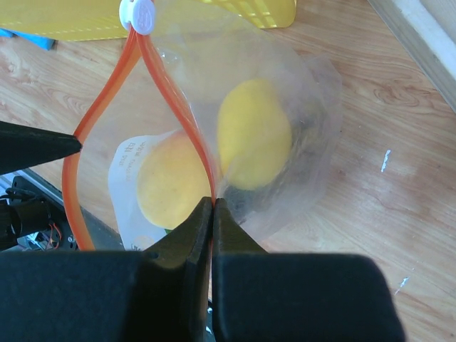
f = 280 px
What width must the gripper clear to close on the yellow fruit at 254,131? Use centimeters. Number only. 6.3
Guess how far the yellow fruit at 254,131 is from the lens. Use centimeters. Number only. 23.1
